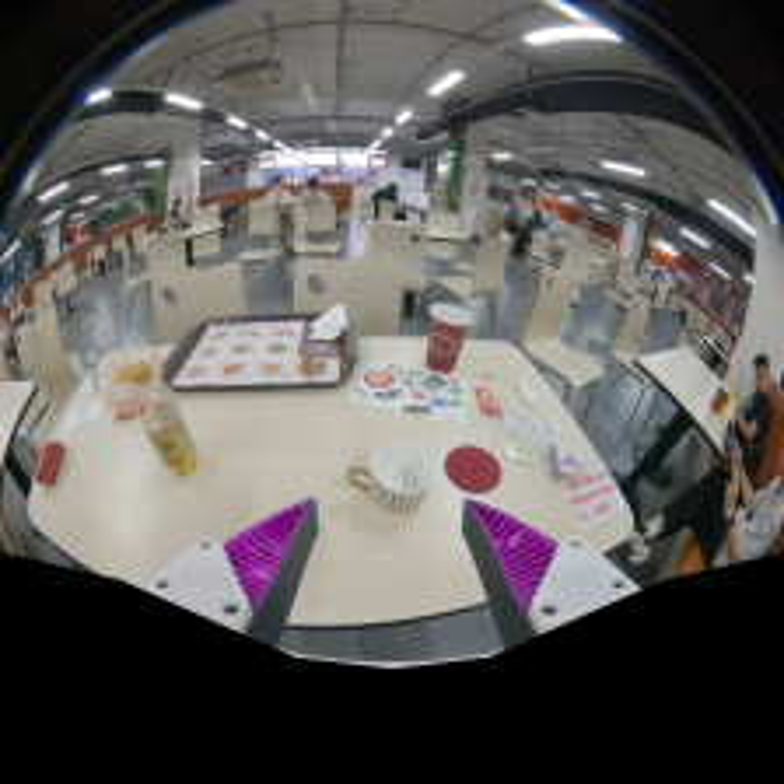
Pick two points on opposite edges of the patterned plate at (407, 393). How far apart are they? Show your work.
Physical size ≈ 20.7 cm
Edges: (357, 378), (463, 402)
Size in pixels = √((463 − 357)² + (402 − 378)²) = 109 px
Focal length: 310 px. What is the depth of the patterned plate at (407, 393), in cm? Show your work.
Distance from the camera = focal length × physical size / size in pixels = 310 × 20.7 / 109 = 58.9 cm
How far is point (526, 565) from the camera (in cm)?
8.5
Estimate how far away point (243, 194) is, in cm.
500.5
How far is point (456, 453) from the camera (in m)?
0.464
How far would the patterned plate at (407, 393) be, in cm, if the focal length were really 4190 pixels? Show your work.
Distance from the camera = focal length × physical size / size in pixels = 4190 × 20.7 / 109 = 795.7 cm
